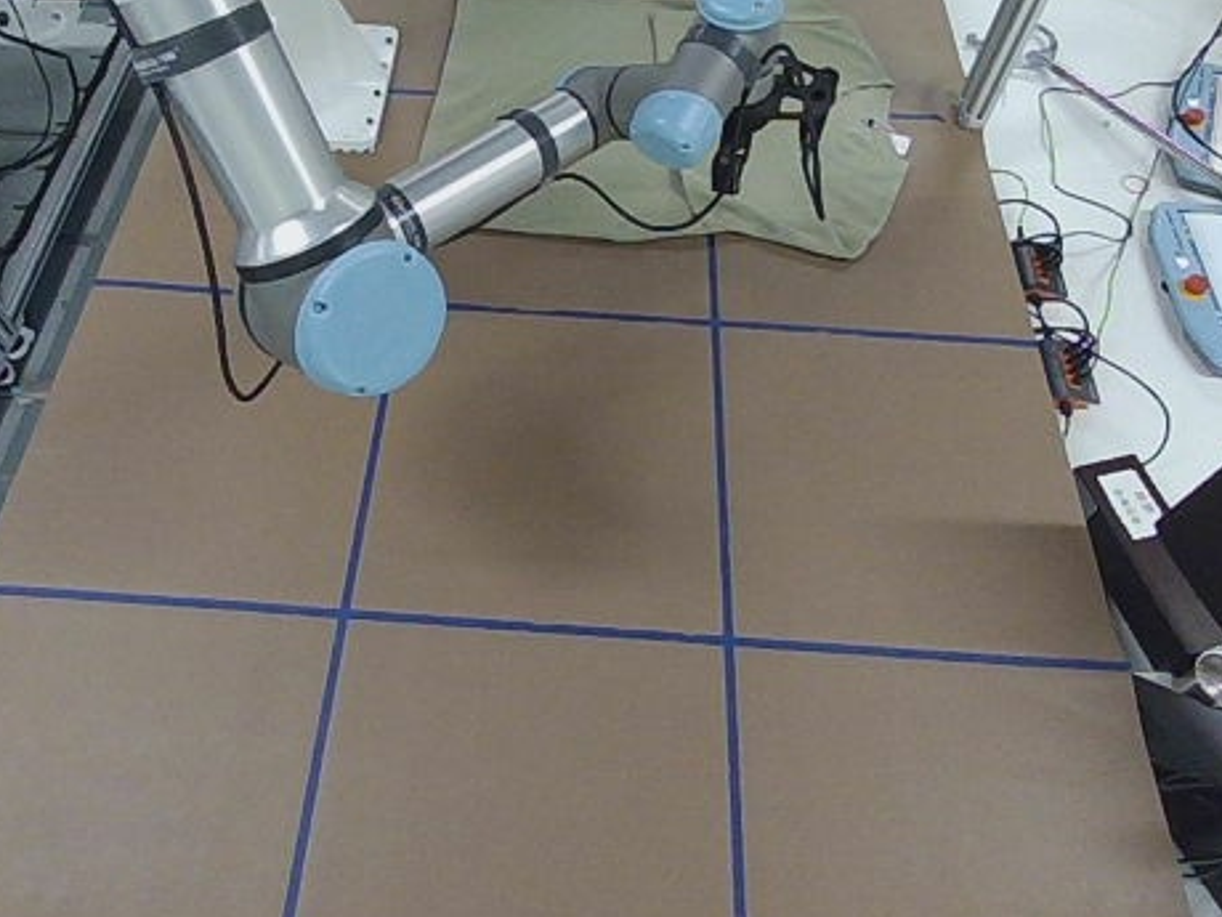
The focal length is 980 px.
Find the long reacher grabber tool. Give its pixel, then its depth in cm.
(1042, 57), 167.4 cm
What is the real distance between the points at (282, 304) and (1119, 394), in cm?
113.3
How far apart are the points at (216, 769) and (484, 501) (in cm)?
37.2
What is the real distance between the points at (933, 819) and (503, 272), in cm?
76.6
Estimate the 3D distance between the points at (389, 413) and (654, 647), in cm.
40.2
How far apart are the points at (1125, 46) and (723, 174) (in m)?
1.066
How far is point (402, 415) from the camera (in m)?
1.155
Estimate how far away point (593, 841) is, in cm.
89.6
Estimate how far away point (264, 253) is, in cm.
68.2
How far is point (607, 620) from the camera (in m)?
1.016
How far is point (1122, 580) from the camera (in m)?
1.100
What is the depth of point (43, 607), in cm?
102.2
